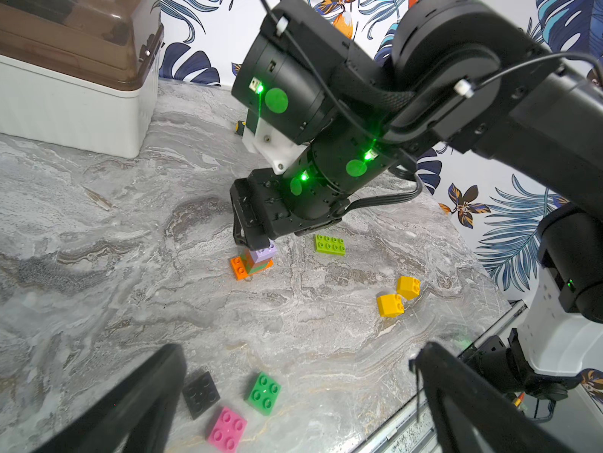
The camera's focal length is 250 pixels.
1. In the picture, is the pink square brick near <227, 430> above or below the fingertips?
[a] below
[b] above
a
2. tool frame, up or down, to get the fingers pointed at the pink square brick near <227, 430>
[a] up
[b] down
b
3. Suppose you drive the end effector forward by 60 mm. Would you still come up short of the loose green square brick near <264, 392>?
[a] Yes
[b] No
a
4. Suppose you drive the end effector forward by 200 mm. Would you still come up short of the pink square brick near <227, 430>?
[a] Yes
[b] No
b
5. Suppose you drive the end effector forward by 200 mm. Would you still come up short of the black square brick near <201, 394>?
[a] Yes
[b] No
b
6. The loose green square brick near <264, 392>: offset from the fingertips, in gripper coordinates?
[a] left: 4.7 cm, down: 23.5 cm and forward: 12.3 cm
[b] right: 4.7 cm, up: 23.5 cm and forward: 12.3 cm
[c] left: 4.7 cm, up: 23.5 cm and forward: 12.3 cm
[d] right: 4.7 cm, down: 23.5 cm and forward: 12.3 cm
a
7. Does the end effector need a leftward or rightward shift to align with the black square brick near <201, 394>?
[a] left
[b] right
a
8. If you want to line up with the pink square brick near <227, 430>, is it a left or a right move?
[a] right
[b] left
b
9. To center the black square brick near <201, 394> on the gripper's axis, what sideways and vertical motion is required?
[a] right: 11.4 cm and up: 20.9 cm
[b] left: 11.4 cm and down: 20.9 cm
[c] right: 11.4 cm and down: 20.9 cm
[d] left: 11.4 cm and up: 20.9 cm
b
